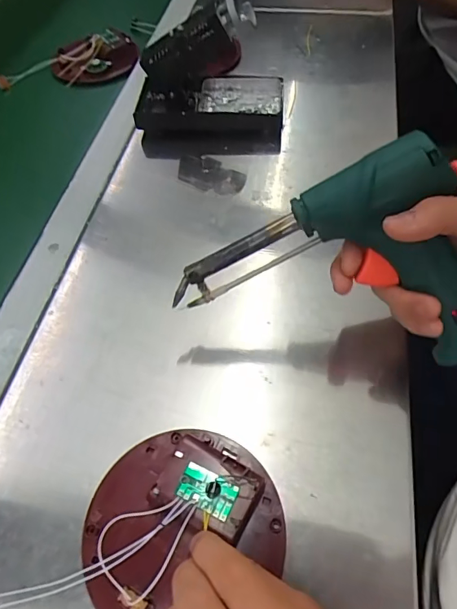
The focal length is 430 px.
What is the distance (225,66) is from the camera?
1.931ft

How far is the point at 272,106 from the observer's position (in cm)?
50.9

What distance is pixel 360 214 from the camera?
258 mm

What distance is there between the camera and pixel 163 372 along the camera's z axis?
33.2 cm

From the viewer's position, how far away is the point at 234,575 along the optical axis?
200 millimetres

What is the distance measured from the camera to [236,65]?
1.949 feet

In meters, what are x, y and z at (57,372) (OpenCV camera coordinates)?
(-0.132, 0.053, 0.335)

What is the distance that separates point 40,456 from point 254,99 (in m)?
0.456

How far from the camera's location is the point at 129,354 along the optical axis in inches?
13.36

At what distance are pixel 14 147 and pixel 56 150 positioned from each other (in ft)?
0.192

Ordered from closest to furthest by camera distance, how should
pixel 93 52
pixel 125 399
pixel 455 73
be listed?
pixel 125 399, pixel 93 52, pixel 455 73

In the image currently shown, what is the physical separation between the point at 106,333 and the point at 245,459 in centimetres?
15.2

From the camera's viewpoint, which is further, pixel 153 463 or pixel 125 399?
pixel 125 399

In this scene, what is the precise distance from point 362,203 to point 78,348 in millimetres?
239

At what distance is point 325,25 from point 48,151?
18.14 inches

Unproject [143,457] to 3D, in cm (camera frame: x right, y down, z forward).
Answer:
(-5.8, 10.4, 29.3)

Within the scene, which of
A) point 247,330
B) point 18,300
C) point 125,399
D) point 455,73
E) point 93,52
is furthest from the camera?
point 455,73

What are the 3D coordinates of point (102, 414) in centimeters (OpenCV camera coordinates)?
(-9.2, 8.0, 31.4)

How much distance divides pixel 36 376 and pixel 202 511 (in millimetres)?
169

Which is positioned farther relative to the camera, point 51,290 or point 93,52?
point 93,52

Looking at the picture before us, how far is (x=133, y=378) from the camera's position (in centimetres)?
32.9

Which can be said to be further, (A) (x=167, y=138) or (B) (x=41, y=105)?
(B) (x=41, y=105)

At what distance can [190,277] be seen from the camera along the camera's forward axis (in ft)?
0.960
